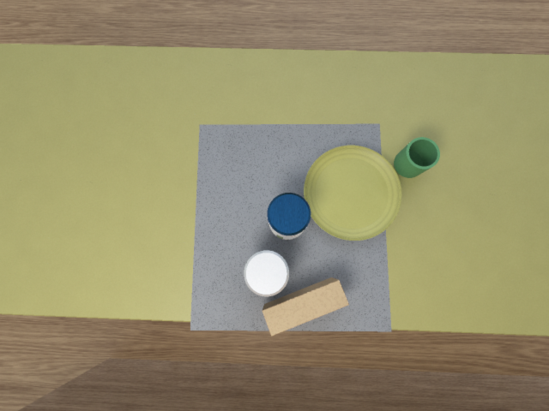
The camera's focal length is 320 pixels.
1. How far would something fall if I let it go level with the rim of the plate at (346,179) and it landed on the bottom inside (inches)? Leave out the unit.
0.5
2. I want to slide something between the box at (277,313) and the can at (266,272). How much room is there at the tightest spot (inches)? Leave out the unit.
0.7
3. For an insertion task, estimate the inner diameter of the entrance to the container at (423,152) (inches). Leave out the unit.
2.1
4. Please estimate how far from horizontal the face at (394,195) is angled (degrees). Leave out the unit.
24
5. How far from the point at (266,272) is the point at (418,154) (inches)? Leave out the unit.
15.7
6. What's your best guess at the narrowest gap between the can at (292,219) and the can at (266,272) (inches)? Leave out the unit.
1.2
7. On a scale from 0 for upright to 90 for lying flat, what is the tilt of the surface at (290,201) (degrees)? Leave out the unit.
90
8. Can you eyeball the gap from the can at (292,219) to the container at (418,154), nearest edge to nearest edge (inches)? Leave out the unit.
8.2
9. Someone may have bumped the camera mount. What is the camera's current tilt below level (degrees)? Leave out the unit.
80
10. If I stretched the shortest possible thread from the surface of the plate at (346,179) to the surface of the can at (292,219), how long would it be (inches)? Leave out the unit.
0.3
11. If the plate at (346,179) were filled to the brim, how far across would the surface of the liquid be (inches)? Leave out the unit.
7.6
